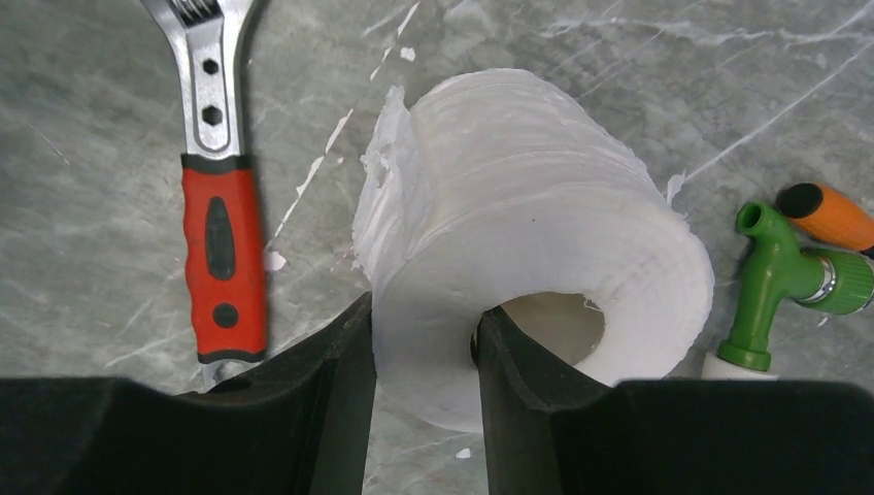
**Between the green tap fitting and the orange handle near column 226, row 277, which is further from where the shot was taken? Answer in JSON.**
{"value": "green tap fitting"}

**From this vantage point, how far off is the white roll near column 514, row 208 (millimeters)? Answer in JSON.**
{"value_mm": 104}

**In this image, is the orange handle near column 226, row 277 narrower than 50 mm? Answer in JSON.**
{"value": true}

